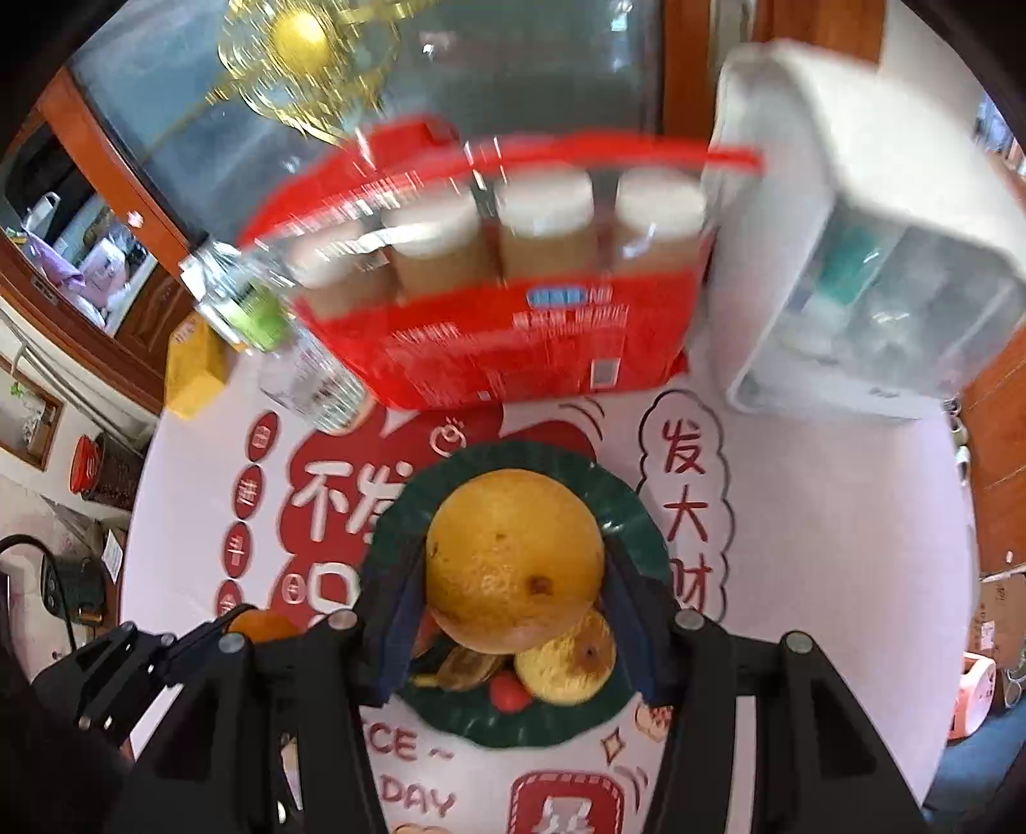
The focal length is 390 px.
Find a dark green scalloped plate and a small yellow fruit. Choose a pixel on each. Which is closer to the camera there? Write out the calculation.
Dark green scalloped plate: pixel (461, 713), depth ≈ 24.3 cm
Small yellow fruit: pixel (514, 562), depth ≈ 9.5 cm
Compare the depths: 9.5 < 24.3
Closer to the camera: small yellow fruit
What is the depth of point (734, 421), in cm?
31.4
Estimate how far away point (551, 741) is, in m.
0.219
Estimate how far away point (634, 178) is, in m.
0.180
